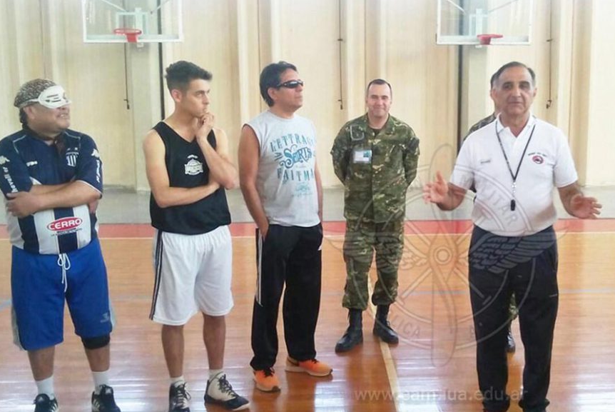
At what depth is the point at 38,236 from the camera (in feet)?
8.78

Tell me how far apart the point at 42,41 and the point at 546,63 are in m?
8.62

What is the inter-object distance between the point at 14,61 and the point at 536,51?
29.3 feet

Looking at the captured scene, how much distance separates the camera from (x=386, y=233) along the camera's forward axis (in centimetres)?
377

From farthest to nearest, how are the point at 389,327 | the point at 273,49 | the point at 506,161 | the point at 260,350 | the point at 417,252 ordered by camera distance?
the point at 273,49 > the point at 417,252 > the point at 389,327 > the point at 260,350 > the point at 506,161

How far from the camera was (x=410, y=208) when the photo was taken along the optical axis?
8.34 m

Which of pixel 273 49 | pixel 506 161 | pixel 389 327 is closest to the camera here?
pixel 506 161

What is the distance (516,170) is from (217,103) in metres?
8.20

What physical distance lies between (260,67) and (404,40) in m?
2.50

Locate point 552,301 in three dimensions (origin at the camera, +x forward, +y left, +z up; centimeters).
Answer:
(261, -108, -42)

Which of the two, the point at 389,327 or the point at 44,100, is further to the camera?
the point at 389,327

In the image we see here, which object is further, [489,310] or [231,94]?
[231,94]

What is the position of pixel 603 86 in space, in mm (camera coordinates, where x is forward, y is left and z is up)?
(10111, -5058, 2033)

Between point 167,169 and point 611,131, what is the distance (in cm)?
960

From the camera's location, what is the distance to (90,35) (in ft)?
31.2

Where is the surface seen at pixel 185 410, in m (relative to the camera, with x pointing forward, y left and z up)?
(2.92, 0.60, -1.01)

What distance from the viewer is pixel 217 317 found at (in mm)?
2998

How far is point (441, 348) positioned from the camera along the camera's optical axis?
12.5 feet

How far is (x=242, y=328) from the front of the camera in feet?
13.8

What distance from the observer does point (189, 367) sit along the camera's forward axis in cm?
357

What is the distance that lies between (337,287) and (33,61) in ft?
25.3

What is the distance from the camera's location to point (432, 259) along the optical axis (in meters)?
6.10

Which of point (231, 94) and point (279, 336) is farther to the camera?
point (231, 94)
